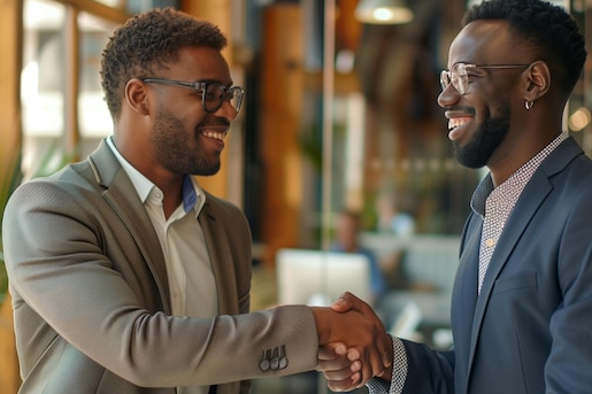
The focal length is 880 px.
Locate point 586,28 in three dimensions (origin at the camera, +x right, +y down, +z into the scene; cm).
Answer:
(159, -92, 475)

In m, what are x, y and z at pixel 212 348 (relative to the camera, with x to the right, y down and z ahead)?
(-0.18, 0.33, 1.88)

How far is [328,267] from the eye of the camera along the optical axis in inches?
232

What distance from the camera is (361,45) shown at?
237 inches

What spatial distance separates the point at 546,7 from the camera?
6.65 ft

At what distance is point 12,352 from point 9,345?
0.03 m

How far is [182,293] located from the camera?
2157 mm

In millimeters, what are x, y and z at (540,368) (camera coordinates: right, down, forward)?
(508, 355, 1799)

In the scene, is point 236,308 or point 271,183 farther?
point 271,183

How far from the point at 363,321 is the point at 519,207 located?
52 centimetres

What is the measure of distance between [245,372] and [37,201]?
592 mm

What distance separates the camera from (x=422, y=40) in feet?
19.1

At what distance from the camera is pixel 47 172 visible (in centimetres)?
360

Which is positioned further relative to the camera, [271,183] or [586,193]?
[271,183]

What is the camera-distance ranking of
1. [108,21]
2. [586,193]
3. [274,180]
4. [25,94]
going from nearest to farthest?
[586,193] → [25,94] → [108,21] → [274,180]

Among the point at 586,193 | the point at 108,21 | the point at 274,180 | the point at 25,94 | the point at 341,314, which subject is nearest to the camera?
the point at 586,193

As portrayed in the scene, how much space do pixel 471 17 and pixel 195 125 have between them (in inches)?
28.7

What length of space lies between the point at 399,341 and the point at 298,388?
4.06 meters

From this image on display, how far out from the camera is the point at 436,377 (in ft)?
7.38

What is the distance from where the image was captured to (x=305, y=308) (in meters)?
2.01

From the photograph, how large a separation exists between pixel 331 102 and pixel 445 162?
923 mm

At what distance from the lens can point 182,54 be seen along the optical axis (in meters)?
2.19

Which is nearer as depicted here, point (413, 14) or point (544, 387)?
point (544, 387)
